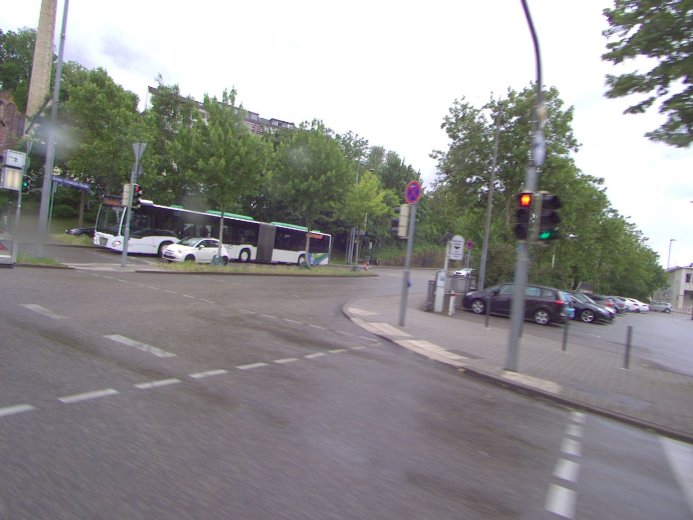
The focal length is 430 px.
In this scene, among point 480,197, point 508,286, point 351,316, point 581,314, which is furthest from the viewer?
point 480,197

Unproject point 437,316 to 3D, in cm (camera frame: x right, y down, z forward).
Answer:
(318, 192, 1478)

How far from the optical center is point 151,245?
77.6 ft

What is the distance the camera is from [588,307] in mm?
22461

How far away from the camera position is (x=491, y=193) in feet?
72.5

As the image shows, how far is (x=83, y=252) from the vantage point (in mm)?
21444

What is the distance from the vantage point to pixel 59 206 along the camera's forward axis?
3889cm

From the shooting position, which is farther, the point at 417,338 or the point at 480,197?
the point at 480,197

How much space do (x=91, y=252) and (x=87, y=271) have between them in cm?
883

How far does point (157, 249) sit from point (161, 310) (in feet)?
51.4

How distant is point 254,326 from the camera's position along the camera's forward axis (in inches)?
356

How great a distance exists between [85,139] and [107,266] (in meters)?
12.4

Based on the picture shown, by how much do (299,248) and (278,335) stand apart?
85.7 feet

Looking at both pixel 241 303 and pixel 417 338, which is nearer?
pixel 417 338

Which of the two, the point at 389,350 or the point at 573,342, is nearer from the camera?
the point at 389,350

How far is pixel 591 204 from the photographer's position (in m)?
28.2

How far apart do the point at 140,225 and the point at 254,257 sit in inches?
330

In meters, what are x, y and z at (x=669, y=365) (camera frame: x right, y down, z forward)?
(9.04, 2.84, 11.53)

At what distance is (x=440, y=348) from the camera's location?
905cm

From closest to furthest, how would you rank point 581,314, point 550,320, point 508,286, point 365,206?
point 550,320, point 508,286, point 581,314, point 365,206

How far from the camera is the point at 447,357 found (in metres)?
8.22

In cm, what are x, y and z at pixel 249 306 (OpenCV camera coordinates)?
(-267, 123, 1188)

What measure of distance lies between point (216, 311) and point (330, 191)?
16.5 m
